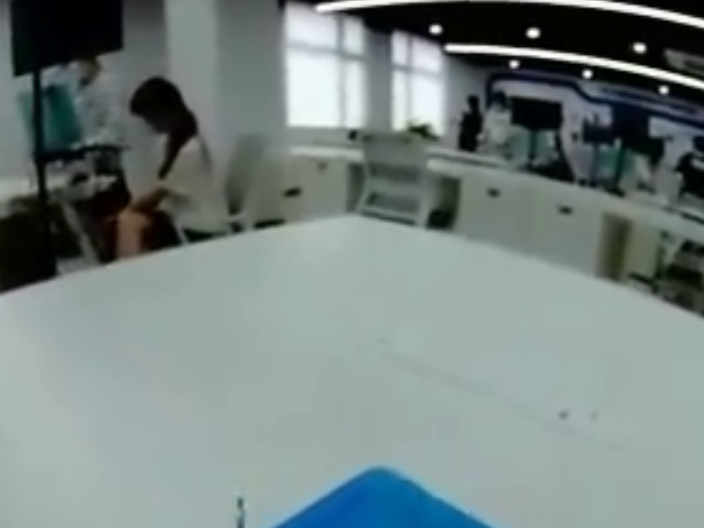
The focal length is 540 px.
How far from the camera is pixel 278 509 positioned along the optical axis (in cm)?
29.0

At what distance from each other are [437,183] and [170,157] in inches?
60.98

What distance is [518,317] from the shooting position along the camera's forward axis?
659mm

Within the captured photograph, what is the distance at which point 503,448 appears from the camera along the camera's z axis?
0.38 metres

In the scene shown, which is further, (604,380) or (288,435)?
(604,380)

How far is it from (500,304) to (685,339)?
11.73 inches

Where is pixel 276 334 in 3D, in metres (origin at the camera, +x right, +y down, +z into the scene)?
(-0.078, 0.073, 0.541)

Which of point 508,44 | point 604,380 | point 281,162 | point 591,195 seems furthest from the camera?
point 508,44

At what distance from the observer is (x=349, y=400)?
42.4 centimetres

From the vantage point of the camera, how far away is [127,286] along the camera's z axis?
67.8cm

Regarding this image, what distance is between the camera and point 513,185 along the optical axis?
2.63 metres

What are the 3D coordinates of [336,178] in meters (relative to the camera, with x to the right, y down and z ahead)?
(-0.080, -0.543, 3.360)

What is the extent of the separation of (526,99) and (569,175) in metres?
0.89

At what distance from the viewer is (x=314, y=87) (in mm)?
5567

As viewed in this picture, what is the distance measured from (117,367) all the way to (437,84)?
6330mm

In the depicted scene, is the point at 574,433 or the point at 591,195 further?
the point at 591,195

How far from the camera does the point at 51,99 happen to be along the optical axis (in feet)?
5.17

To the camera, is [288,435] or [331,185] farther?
[331,185]

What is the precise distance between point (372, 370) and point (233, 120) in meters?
4.03

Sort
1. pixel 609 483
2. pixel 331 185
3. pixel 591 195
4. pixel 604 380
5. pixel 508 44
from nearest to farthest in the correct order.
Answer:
1. pixel 609 483
2. pixel 604 380
3. pixel 591 195
4. pixel 331 185
5. pixel 508 44

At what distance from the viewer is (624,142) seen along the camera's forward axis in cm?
484.9

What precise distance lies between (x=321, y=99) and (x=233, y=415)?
5.61 meters

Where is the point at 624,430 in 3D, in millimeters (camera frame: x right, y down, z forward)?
(250, 128, 418)
